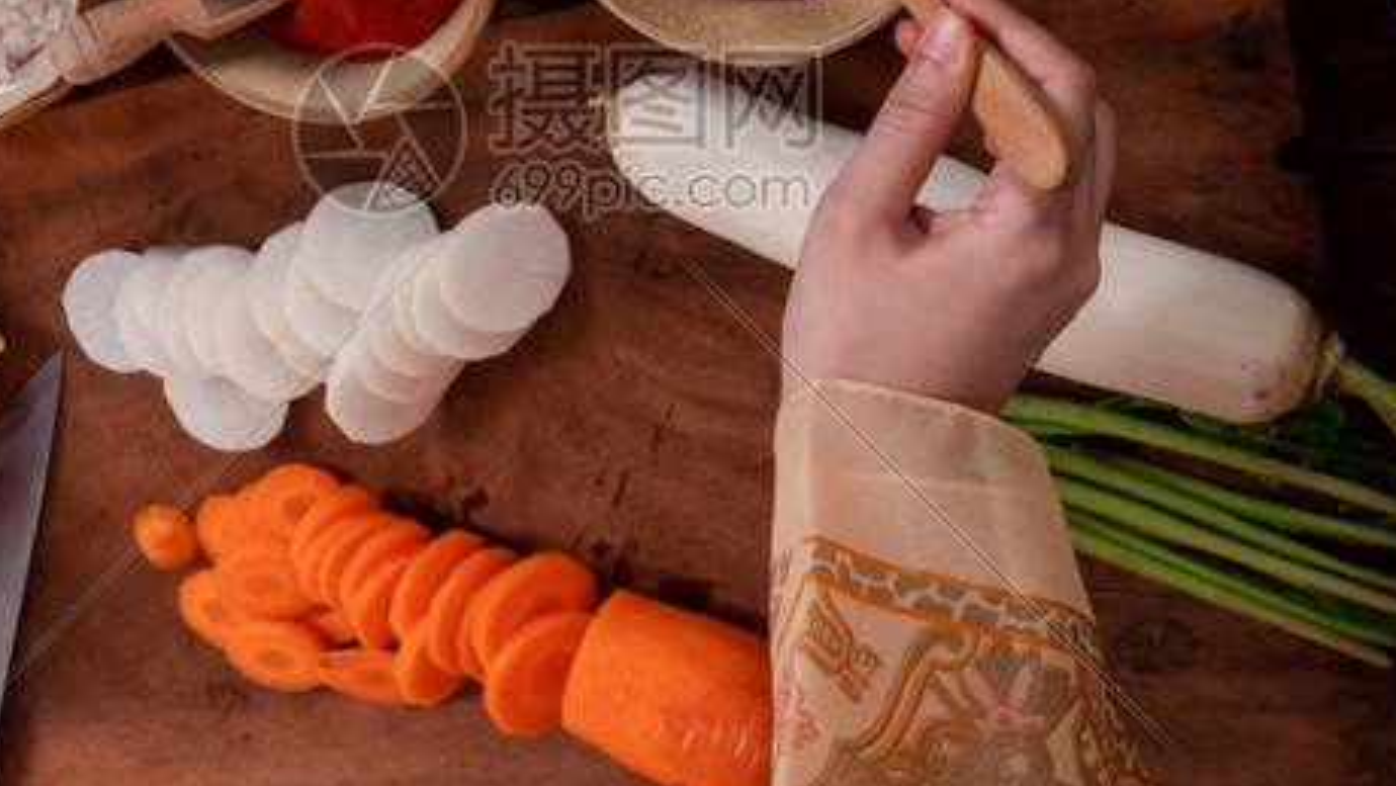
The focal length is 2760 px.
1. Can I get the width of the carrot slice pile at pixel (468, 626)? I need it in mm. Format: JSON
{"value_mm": 45}
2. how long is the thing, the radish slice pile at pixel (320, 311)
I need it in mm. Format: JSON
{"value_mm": 141}
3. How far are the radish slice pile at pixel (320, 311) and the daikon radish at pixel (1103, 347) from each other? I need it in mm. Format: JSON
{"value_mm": 215}
